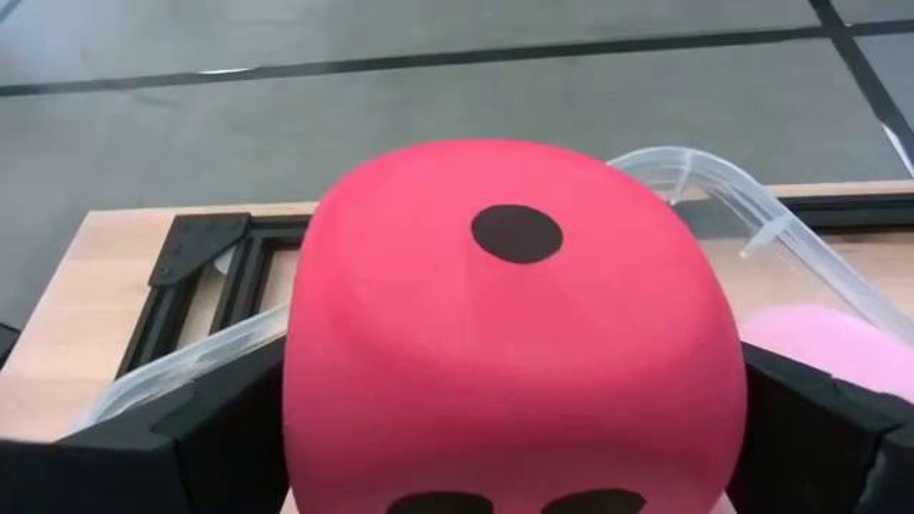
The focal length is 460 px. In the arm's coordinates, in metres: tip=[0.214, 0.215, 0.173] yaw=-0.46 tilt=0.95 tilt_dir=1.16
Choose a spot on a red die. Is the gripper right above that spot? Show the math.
Red die: at (514, 329)
Spot straight below the gripper: (502, 342)
Error right in the picture ≈ 0.001 m
Error up in the picture ≈ -0.014 m (as if seen from straight overhead; perspective puts the point's pixel above the landing spot)
Picture right, in the arm's axes = (cos(yaw), sin(yaw)) = (cos(-0.46), sin(-0.46)) = (0.896, -0.444)
Picture up, in the arm's axes = (-sin(yaw), cos(yaw)) = (0.444, 0.896)
Move = error right × picture right + error up × picture up = 0.001 × (0.896, -0.444) + (-0.014) × (0.444, 0.896) = (-0.005, -0.013) m
New position = tip + move = (0.214, 0.215) + (-0.005, -0.013) = (0.209, 0.202) m
Length of the move = √((-0.005)² + (-0.013)²) = 0.014 m
Lined up (within 0.02 m)? 0.014 < 0.02, so yes
